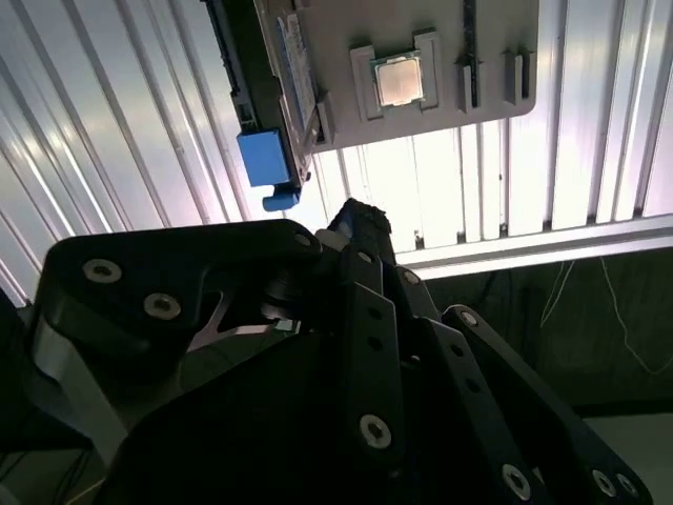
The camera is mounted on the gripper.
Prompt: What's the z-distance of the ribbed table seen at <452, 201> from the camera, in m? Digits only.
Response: 0.382

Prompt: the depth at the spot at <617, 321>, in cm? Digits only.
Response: 147.8

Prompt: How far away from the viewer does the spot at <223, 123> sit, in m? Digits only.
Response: 0.354

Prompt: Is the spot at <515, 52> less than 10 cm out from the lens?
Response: no

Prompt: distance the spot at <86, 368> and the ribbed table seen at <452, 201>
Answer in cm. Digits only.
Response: 35.3

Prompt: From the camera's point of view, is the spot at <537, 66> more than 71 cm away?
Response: no

